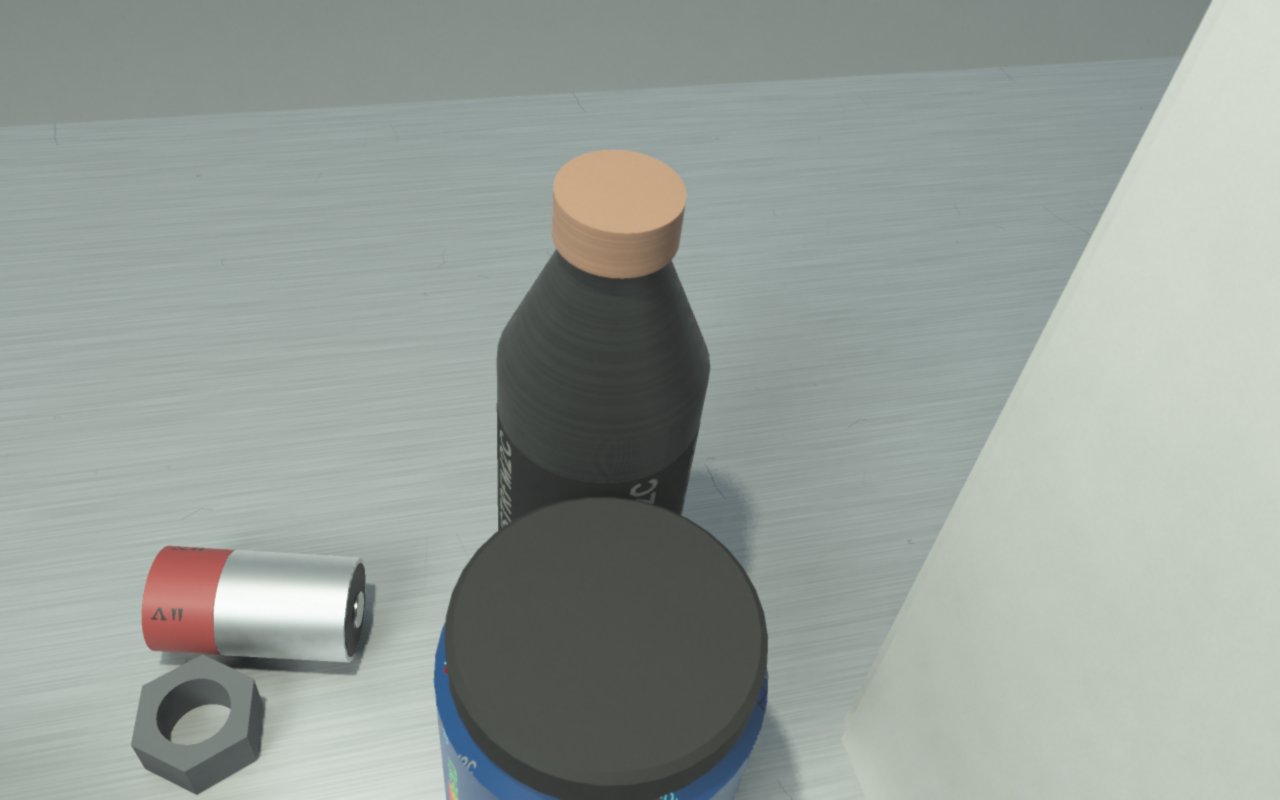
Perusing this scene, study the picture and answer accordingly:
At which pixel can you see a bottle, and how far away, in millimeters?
(603, 348), 258 millimeters

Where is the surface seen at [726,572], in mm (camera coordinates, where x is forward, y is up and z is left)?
(263, -41, -21)

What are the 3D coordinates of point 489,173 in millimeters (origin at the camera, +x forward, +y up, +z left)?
(533, 110, 73)

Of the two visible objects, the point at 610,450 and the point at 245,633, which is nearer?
the point at 610,450

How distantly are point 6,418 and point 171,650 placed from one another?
13.4cm

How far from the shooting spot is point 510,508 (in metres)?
0.311

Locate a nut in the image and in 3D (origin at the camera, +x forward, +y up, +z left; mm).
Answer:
[184, 698], at (336, -91, 139)

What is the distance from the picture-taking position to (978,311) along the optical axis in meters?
0.499

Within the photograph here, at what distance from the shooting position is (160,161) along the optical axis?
0.517m

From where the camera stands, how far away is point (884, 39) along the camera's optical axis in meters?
2.220

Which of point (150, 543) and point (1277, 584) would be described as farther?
point (150, 543)

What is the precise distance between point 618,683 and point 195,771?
0.150 meters

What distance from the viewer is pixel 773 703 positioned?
36.1 centimetres

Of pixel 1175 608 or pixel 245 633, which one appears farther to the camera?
pixel 245 633

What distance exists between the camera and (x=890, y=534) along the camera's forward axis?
411 millimetres

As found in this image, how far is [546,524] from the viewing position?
26.8cm

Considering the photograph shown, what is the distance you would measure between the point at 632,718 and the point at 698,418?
0.275 feet

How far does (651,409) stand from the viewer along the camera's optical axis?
0.268m

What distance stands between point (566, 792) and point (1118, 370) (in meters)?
0.139
